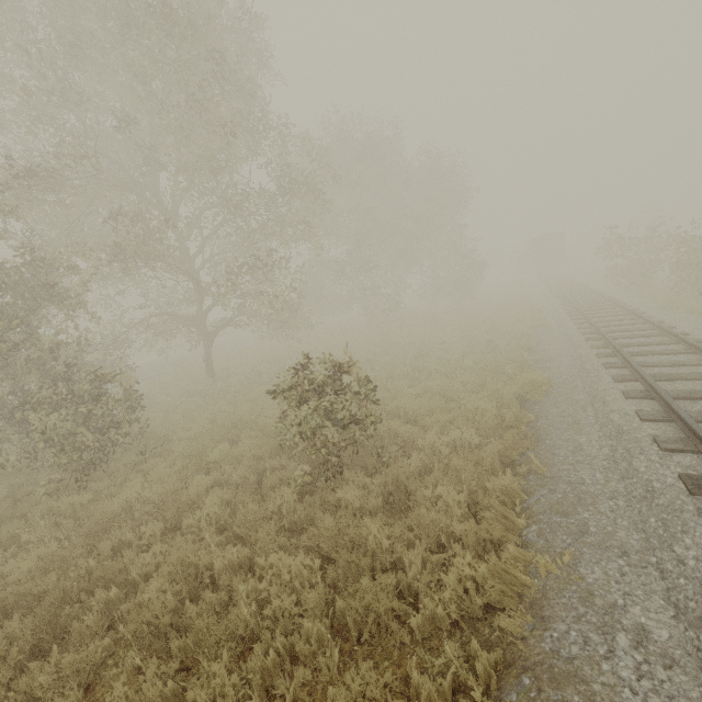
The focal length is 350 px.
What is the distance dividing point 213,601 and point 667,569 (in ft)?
16.1

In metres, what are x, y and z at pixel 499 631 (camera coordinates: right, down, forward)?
(1.49, 2.81, 3.52)

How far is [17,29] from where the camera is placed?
11.2 metres

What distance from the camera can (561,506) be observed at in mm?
4516

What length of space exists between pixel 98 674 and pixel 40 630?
0.87 m

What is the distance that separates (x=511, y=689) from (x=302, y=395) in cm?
525

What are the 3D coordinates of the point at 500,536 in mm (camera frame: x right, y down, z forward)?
(1861, 2311, 4363)

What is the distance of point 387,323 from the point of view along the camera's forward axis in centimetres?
2450

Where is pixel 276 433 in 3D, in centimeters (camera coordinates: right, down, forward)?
(-187, 209, 886)

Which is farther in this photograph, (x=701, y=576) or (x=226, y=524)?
(x=226, y=524)

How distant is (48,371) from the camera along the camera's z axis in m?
9.44

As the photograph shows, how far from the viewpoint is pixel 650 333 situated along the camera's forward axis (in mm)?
10727

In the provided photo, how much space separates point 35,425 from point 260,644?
6809mm

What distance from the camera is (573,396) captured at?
7715mm

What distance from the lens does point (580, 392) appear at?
7.88 meters

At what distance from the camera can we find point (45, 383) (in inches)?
333

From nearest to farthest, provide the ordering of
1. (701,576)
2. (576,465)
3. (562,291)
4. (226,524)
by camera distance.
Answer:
(701,576) < (576,465) < (226,524) < (562,291)

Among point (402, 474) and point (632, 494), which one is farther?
point (402, 474)

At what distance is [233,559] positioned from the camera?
4.88m

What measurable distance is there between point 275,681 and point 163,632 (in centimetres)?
181

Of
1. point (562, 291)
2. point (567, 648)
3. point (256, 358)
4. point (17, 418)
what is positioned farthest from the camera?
point (562, 291)

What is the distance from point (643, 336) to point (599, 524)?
9.23 metres

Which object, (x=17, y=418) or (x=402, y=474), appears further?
(x=17, y=418)
